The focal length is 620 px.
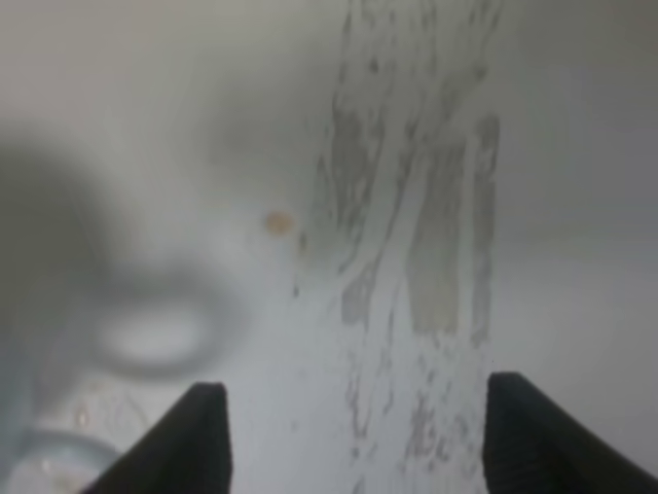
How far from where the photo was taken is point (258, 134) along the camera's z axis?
16.9 centimetres

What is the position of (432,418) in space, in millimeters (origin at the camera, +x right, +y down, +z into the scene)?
(29, 49, 182)

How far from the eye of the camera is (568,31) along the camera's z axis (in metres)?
0.168

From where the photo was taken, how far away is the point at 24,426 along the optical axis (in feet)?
0.588

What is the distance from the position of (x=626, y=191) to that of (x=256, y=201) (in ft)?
0.334

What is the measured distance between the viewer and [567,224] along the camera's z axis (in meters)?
0.174

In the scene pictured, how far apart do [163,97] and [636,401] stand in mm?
159

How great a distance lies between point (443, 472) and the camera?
0.185 m

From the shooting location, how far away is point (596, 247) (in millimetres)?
176

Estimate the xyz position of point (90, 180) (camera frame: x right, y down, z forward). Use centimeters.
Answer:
(-6.5, -1.8, 16.9)

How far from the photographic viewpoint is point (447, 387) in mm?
181

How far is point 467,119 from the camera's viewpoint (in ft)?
0.556

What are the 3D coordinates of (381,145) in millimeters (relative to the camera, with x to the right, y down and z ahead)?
(14, -28, 170)

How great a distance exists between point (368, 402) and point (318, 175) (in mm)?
67

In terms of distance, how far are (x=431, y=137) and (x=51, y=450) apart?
0.455 ft

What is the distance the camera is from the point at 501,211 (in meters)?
0.173

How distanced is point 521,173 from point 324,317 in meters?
0.067

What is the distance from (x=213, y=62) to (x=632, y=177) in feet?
0.386
